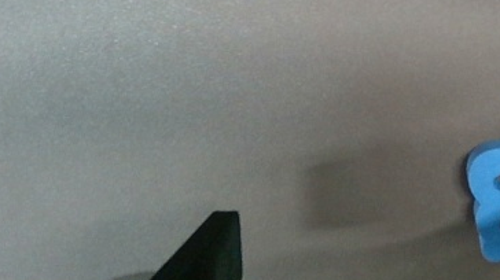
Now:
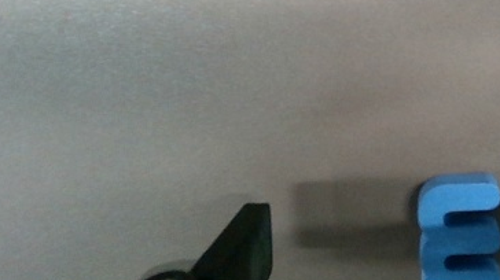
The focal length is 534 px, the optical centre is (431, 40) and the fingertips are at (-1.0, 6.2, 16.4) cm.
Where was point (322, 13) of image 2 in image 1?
[351, 2]
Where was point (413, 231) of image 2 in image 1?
[466, 199]
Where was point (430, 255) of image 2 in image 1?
[486, 220]
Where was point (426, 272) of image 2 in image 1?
[484, 237]
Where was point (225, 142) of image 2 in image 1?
[276, 137]
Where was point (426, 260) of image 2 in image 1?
[482, 225]
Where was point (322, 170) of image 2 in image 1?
[368, 153]
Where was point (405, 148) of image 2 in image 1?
[448, 121]
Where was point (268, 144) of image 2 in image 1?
[315, 135]
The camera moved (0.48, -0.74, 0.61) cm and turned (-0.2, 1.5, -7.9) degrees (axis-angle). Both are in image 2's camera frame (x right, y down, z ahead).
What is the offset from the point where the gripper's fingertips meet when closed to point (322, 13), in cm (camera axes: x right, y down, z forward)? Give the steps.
Same point in image 1: (351, 2)
Lens distortion: small
With the camera's turn undone = (351, 2) rotated by (0.2, -1.5, 7.9) degrees = (343, -12)
Parallax in y = -12 - 13 = -25 px
Pixels from centre = -12 - 40 = -52 px
Depth = (focal length * move down - pixels from centre * move ahead) / parallax = (534 * (-0.74) - (-52) * 0.61) / (-25) = (-395.16 - (-31.72)) / (-25) = -363.44 / (-25) = 14.5 cm
Right of the camera = (x - centre x) * depth / focal length = (322 - 431) * 14.5 / 534 = -3.0 cm
Down from the camera = (y - centre y) * depth / focal length = (13 - 40) * 14.5 / 534 = -0.7 cm
From the fingertips = (right, down, depth) - fingertips = (-3.0, -0.7, 14.5) - (-1.0, 6.2, 16.4) = (-2.0, -6.9, -1.9) cm
Between the fingers? no
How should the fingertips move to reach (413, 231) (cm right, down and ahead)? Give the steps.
Same point in image 1: (466, 199)
Lens distortion: small
With the camera's turn undone = (466, 199) rotated by (0.2, -1.5, 7.9) degrees = (430, 199)
Parallax in y = 199 - 231 = -32 px
Pixels from centre = 199 - 40 = 159 px
Depth = (focal length * move down - pixels from centre * move ahead) / parallax = (534 * (-0.74) - 159 * 0.61) / (-32) = (-395.16 - 96.99) / (-32) = -492.15 / (-32) = 15.4 cm
Right of the camera = (x - centre x) * depth / focal length = (413 - 431) * 15.4 / 534 = -0.5 cm
Down from the camera = (y - centre y) * depth / focal length = (231 - 40) * 15.4 / 534 = 5.5 cm
From the fingertips = (right, down, depth) - fingertips = (-0.5, 5.5, 15.4) - (-1.0, 6.2, 16.4) = (0.5, -0.7, -1.0) cm
Between the fingers? yes
